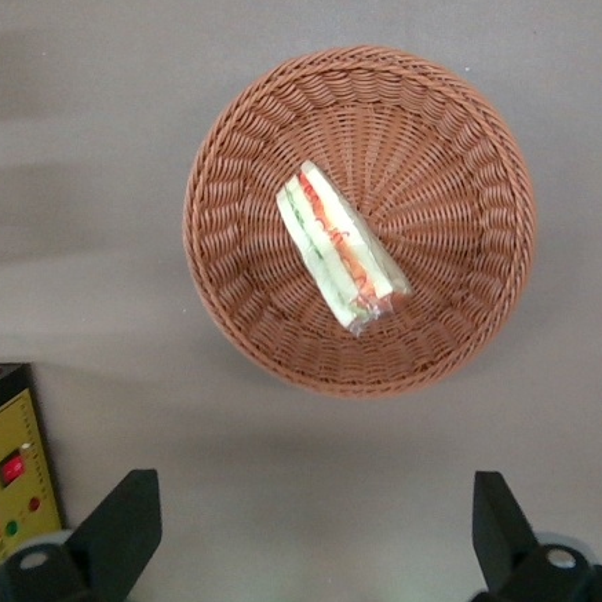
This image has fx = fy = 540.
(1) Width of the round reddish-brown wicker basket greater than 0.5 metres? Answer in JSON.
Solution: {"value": false}
